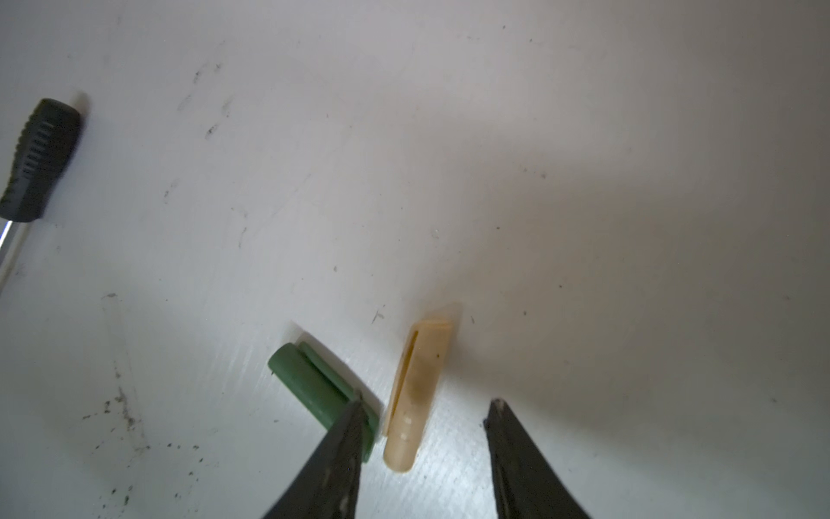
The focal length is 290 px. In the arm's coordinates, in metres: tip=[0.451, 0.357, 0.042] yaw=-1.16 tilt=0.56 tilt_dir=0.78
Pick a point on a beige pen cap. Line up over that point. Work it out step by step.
Beige pen cap: pixel (430, 334)
Spot straight below the gripper: (434, 390)
Error right in the image ~ -0.001 m
Error up in the image ~ 0.021 m
Image right, in the arm's axes = (cos(yaw), sin(yaw)) = (cos(-1.16), sin(-1.16)) = (0.399, -0.917)
Image up, in the arm's axes = (-sin(yaw), cos(yaw)) = (0.917, 0.399)
Move = error right * image right + error up * image up = -0.001 * (0.399, -0.917) + 0.021 * (0.917, 0.399) = (0.019, 0.009) m
New position = tip + move = (0.451, 0.357) + (0.019, 0.009) = (0.470, 0.366) m
Distance to move = sqrt(0.019**2 + 0.009**2) = 0.021 m
Lined up before the move (within 0.02 m)? 0.021 >= 0.02, so no
